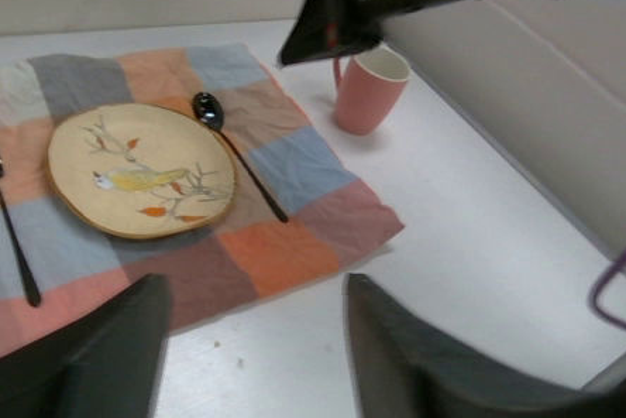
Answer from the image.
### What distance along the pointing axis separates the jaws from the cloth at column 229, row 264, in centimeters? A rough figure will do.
23 cm.

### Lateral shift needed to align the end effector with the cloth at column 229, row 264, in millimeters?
39 mm left.

